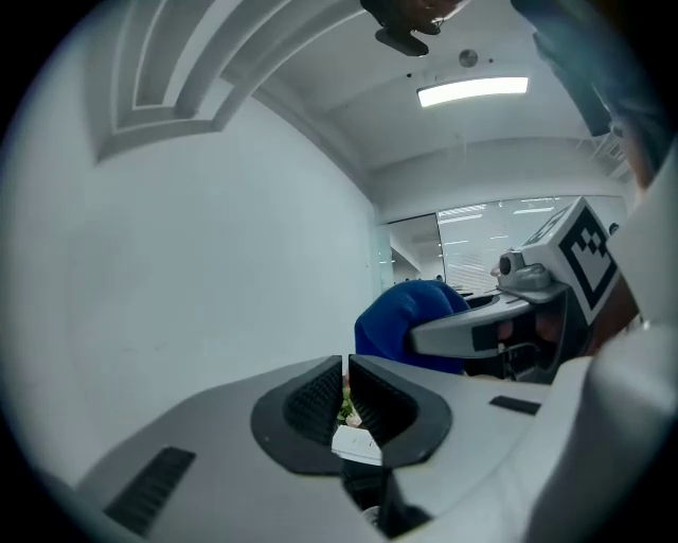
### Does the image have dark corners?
Yes, the corners are black because of the round fisheye view.

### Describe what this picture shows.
A fisheye view from a gripper with black jaws shows a white-walled room, with a second gripper-like device carrying a patterned marker cube next to something blue on the right.

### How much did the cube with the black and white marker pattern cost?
The photo can't show what the cube cost.

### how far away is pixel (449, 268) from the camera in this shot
2.42 meters or so.

